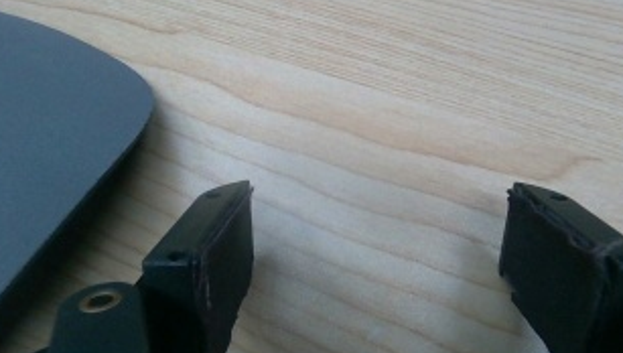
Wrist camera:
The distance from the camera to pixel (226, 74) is 146 millimeters.
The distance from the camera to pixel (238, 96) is 141 millimeters.
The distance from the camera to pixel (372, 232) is 115 millimeters.
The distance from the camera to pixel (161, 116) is 138 millimeters.
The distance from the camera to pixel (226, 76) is 145 millimeters.
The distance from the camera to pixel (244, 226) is 88 millimeters.
